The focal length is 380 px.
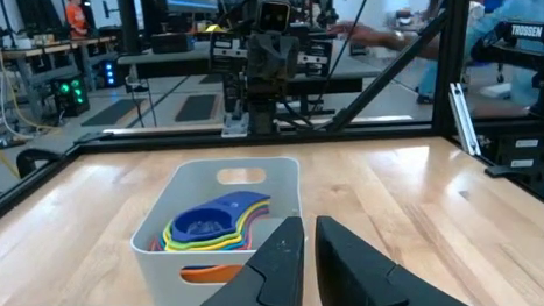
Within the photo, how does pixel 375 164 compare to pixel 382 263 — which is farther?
pixel 375 164

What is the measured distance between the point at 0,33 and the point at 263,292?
5247mm

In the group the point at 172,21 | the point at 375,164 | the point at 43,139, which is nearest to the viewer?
the point at 375,164

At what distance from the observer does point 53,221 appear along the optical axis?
49.1 centimetres

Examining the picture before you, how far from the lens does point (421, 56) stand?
76.2 centimetres

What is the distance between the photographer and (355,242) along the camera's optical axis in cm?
8.7

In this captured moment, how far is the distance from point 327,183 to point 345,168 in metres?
0.068

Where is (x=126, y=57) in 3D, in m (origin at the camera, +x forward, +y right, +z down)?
(1.134, -0.431, -0.282)

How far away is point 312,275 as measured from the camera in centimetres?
36.2

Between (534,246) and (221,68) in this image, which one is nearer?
(534,246)

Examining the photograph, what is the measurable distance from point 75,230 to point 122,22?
852 millimetres

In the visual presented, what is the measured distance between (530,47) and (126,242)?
2.990ft

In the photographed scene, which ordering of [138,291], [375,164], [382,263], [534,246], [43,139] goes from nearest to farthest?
[382,263] → [138,291] → [534,246] → [375,164] → [43,139]

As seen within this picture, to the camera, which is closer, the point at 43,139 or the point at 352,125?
the point at 352,125

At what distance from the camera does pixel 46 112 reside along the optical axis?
4618 mm

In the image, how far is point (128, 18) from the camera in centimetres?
113.3

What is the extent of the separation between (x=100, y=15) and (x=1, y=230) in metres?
5.182

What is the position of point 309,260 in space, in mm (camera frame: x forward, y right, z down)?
(386, 39, 111)

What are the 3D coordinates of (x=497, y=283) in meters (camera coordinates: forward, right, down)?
(0.336, 0.208, 0.120)

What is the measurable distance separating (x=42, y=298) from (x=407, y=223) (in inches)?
15.48

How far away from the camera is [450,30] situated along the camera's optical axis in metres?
0.694

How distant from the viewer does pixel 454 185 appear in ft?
1.770

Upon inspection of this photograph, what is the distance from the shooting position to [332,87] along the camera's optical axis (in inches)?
44.80
